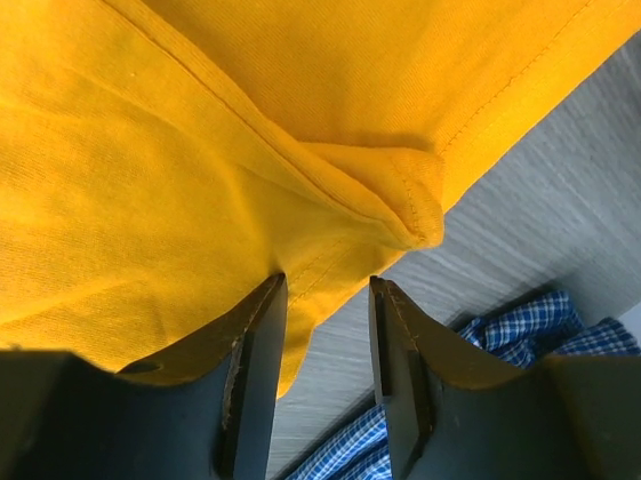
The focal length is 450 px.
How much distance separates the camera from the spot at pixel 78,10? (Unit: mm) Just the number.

85

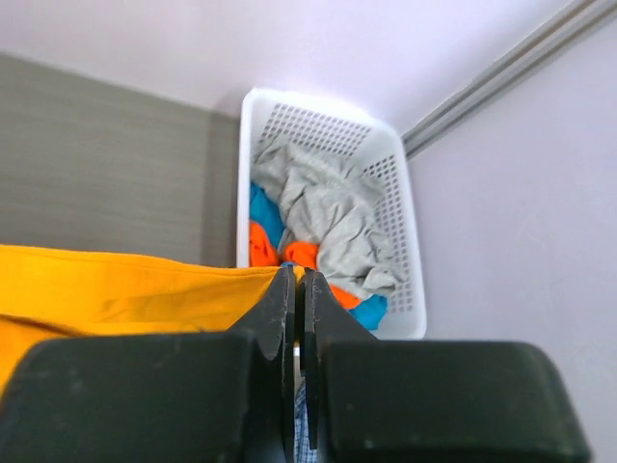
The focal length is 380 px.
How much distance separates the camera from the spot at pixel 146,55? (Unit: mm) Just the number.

486

